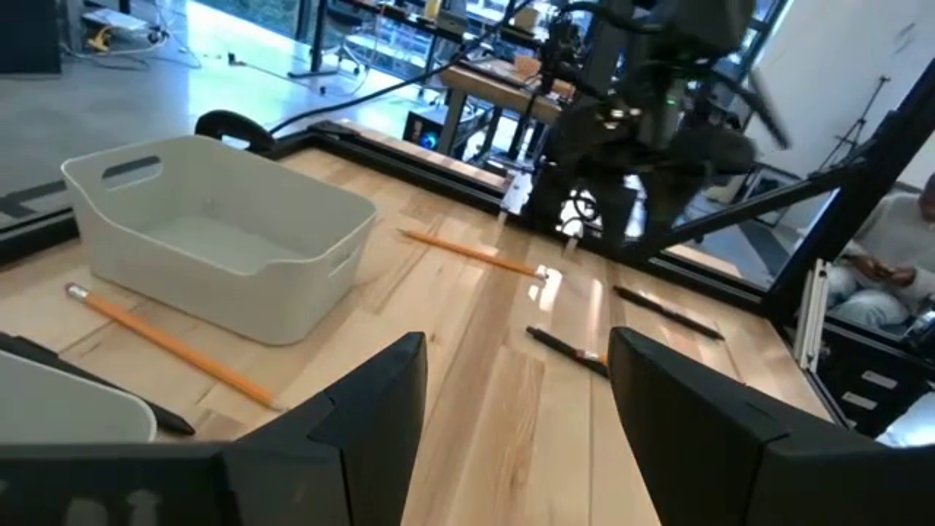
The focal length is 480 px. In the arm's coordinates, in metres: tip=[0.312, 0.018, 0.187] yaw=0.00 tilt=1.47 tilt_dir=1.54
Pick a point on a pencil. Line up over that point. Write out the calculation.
Pencil: pixel (76, 291)
Where the gripper would land: below the picture
Offset right in the picture ≈ -0.246 m
Offset up in the picture ≈ 0.199 m
Picture right, in the arm's axes = (cos(yaw), sin(yaw)) = (cos(0.00), sin(0.00)) = (1.000, 0.000)
Picture up, in the arm's axes = (-sin(yaw), cos(yaw)) = (0.000, 1.000)
Move = offset right × picture right + offset up × picture up = -0.246 × (1.000, 0.000) + 0.199 × (0.000, 1.000) = (-0.246, 0.199) m
Target = tip + move = (0.312, 0.018) + (-0.246, 0.199) = (0.066, 0.217) m
Length of the move = √((-0.246)² + 0.199²) = 0.316 m
Lined up to begin with (within 0.02 m)? 0.316 ≥ 0.02, so no
